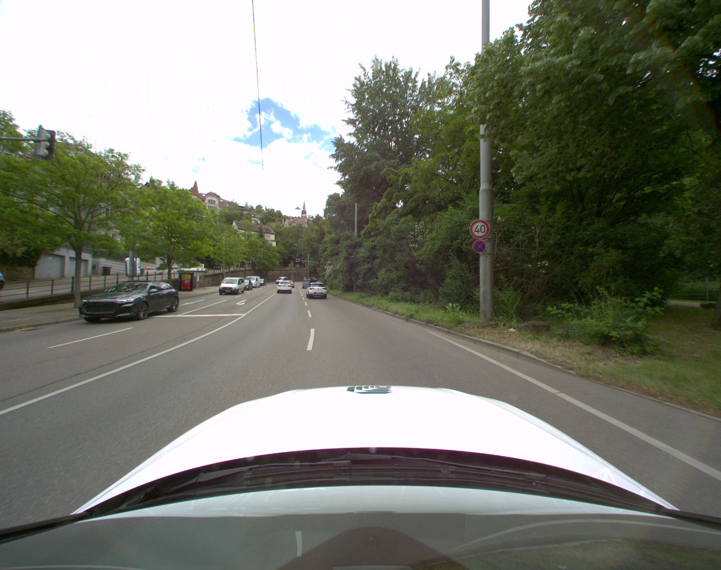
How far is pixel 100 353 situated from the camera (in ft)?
21.4

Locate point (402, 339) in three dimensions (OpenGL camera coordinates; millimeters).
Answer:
(993, -1499, -7269)

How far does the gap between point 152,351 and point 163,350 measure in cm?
24

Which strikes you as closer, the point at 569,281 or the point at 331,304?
the point at 569,281

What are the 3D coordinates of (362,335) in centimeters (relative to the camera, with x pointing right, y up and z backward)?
(-10, -154, -803)

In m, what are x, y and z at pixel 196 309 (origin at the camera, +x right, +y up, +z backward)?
(-10.37, -1.55, -16.57)

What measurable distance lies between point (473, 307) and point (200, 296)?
2648 cm

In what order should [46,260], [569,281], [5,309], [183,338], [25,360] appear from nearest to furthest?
[25,360] < [183,338] < [569,281] < [5,309] < [46,260]

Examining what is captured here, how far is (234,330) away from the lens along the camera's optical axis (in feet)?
30.7

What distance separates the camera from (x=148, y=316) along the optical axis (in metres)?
12.3

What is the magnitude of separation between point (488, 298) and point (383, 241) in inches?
410

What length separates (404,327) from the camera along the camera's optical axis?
932cm

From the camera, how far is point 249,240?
5638cm

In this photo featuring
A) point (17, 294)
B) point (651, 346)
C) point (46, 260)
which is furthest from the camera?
point (46, 260)

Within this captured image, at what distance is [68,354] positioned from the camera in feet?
21.2

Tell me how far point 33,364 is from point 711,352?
13330 millimetres

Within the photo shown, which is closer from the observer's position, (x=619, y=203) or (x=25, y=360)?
(x=25, y=360)

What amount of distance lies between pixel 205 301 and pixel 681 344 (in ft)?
81.1

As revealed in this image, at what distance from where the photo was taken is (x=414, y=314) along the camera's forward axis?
418 inches

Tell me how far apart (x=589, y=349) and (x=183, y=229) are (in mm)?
26960

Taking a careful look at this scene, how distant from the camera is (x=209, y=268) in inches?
2558

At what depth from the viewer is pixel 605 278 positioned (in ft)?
30.2

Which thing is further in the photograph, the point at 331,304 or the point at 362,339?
the point at 331,304
